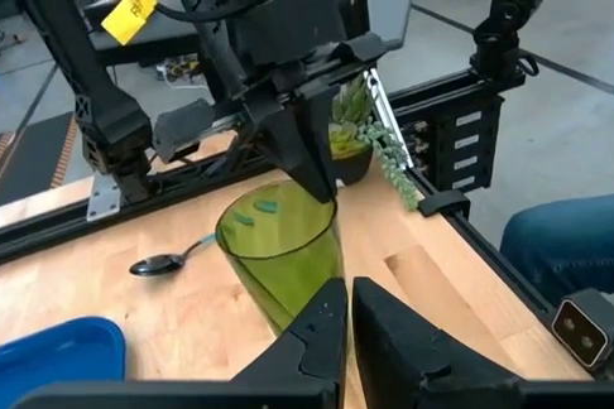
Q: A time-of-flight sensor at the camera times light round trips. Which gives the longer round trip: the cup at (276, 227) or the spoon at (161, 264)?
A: the spoon
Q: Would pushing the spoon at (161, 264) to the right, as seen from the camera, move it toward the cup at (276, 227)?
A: yes
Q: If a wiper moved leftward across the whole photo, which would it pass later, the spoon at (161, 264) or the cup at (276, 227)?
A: the spoon
